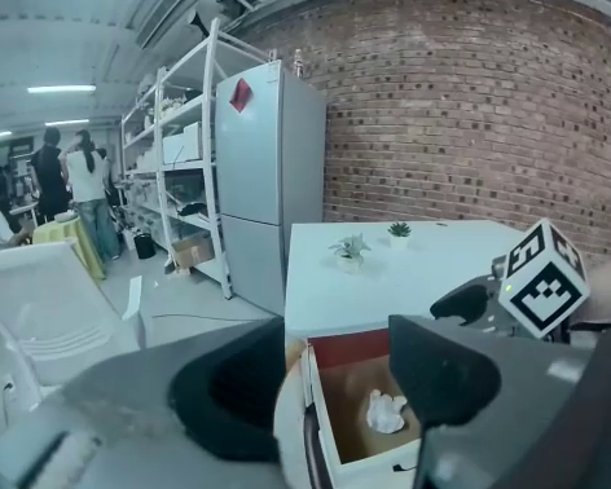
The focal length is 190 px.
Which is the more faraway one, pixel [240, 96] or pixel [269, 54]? Pixel [269, 54]
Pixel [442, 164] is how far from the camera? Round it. Approx. 0.92m
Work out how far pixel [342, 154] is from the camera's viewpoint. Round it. Approx. 1.22m
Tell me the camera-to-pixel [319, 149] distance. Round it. Approx. 1.15m
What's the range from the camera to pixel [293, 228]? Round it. Approx. 0.78m
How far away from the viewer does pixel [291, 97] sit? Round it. Approx. 0.81m
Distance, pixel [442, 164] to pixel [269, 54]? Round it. Approx. 1.53m
